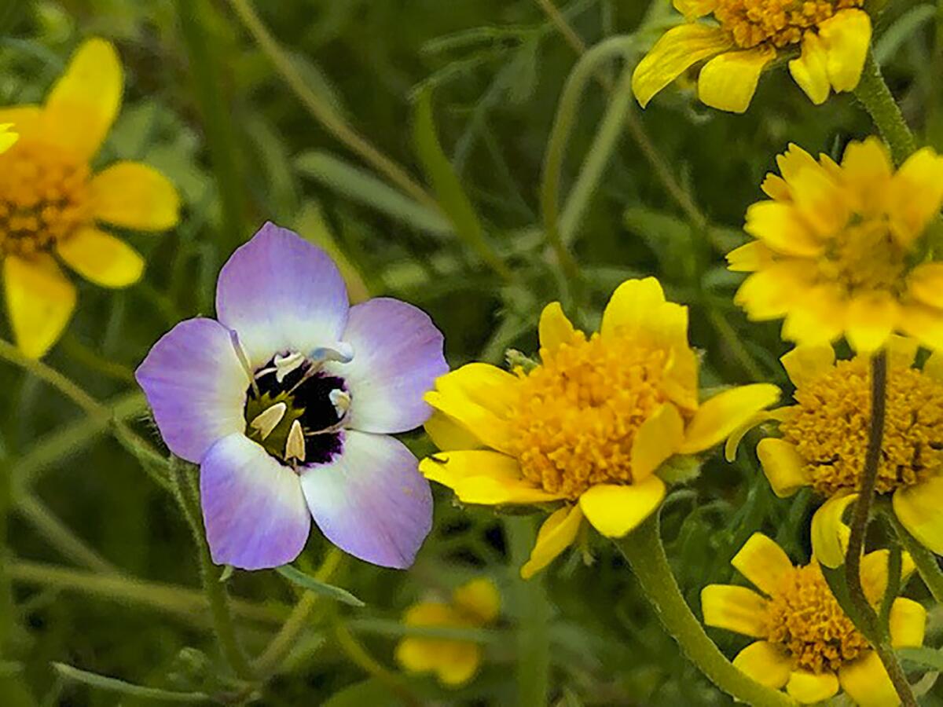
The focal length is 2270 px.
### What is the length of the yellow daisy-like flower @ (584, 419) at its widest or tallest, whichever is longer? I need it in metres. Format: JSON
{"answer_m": 0.018}

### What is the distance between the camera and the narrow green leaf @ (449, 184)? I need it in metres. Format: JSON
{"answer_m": 0.155}

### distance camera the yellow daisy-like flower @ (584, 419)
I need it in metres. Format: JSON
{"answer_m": 0.114}

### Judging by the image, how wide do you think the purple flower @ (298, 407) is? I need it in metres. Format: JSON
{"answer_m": 0.018}

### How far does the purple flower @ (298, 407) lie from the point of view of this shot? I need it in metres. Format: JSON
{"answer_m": 0.128}

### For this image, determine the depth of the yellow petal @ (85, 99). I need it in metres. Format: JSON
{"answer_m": 0.153}

